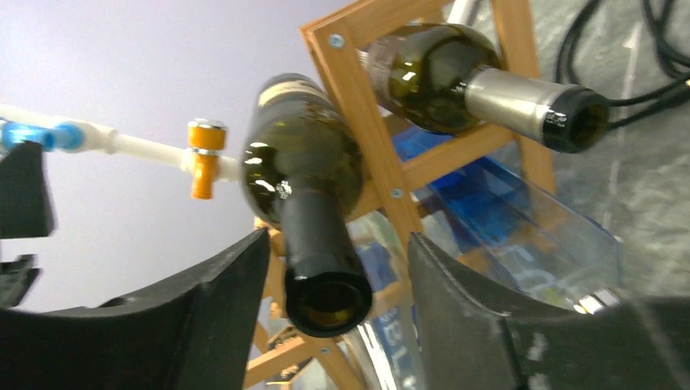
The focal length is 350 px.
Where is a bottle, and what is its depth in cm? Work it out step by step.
Pixel: (300, 166)
Edges: (253, 209), (357, 201)
Span in the image = √((357 − 253)² + (209 − 201)²) = 104 px
True span ≈ 5.5 cm
Depth = focal length × true span ÷ span in the image = 350 × 5.5 ÷ 104 = 18.5 cm
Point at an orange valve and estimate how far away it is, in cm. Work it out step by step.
Pixel: (207, 130)
Edges: (207, 119), (207, 198)
Span in the image = 198 − 119 = 79 px
True span ≈ 8.3 cm
Depth = focal length × true span ÷ span in the image = 350 × 8.3 ÷ 79 = 36.8 cm
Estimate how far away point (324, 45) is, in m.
0.192
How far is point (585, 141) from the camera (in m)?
0.152
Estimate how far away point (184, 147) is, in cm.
64.9
